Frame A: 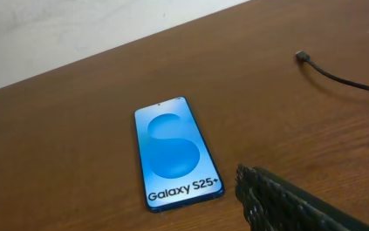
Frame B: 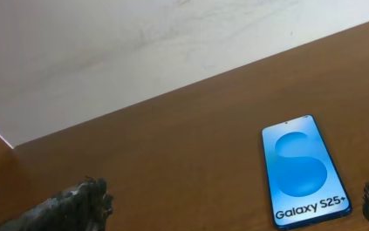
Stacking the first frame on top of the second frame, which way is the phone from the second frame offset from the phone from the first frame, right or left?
right
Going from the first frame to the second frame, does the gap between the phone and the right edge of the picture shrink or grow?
shrink
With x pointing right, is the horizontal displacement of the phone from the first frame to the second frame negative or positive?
positive
